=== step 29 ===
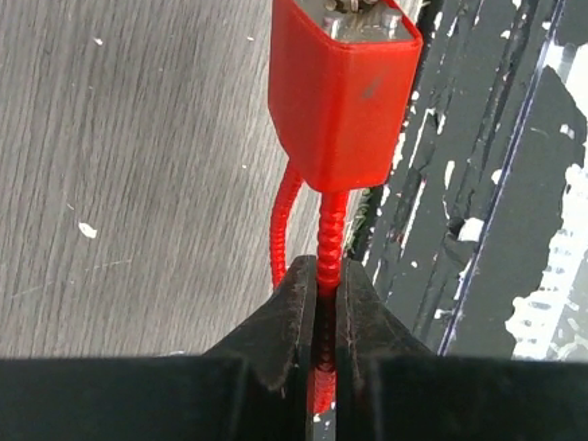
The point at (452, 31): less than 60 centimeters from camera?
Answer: Yes.
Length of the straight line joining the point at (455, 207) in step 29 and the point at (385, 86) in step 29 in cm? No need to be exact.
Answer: About 19 centimeters.
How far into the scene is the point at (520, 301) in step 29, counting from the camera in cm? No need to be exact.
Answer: About 28 centimeters.
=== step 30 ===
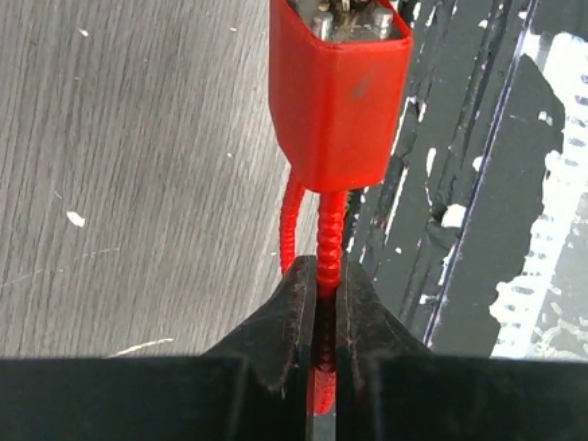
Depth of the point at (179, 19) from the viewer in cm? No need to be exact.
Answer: About 23 centimeters.
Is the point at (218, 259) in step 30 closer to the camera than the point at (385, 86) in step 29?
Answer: No.
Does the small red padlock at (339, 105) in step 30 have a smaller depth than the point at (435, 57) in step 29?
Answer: Yes.
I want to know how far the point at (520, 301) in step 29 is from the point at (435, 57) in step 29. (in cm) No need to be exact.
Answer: About 14 centimeters.
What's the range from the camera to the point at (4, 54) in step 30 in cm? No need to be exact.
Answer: About 22 centimeters.
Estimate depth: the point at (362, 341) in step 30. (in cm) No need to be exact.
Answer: About 9 centimeters.
